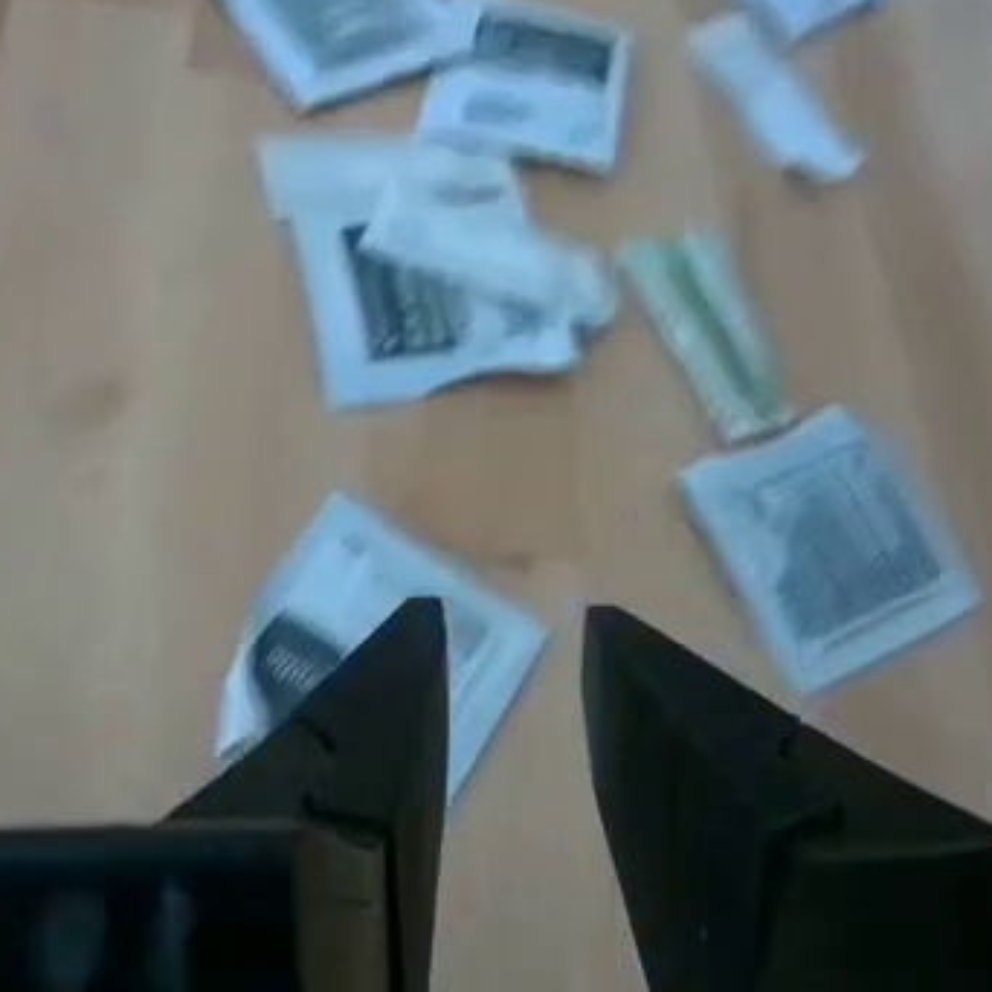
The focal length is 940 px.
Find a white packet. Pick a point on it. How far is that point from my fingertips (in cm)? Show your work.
Where the fingertips would meet: pixel (525, 641), depth ≈ 11.0 cm
White packet: pixel (839, 555), depth ≈ 20.2 cm
Forward = object depth - fingertip depth = 20.2 - 11.0 = 9.2 cm
Right of the fingertips ≈ 7.6 cm
Down from the fingertips ≈ -0.2 cm
Total distance = √(forward² + right² + down²) = √(9.2² + 7.6² + (-0.2)²) = 11.9 cm
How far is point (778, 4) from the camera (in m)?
0.272
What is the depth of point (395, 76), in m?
0.235
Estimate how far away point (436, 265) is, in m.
0.213
